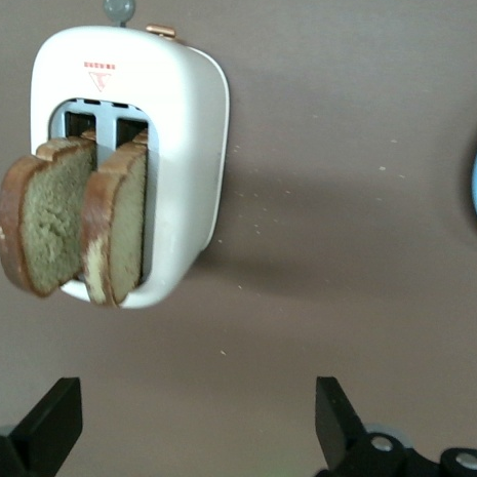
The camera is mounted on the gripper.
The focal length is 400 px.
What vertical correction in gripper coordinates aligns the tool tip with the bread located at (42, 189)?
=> up by 8.4 centimeters
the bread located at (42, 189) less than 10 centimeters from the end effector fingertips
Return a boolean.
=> false
